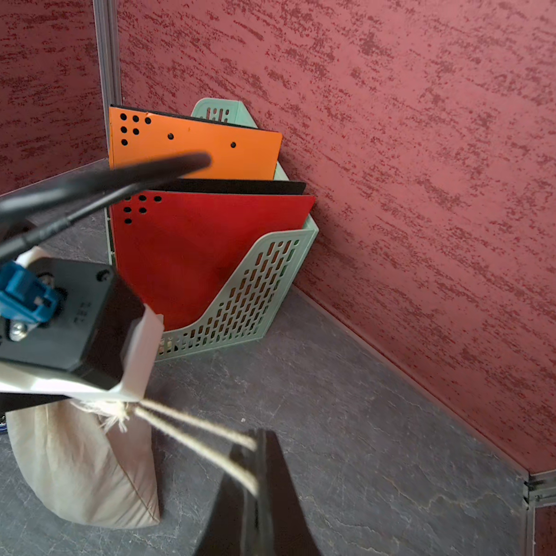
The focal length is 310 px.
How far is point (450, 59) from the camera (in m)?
0.379
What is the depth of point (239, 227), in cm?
38.0
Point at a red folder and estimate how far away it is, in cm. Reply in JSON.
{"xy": [185, 238], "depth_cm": 37.1}
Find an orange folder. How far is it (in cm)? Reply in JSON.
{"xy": [148, 135], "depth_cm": 41.5}
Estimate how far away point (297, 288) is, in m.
0.713
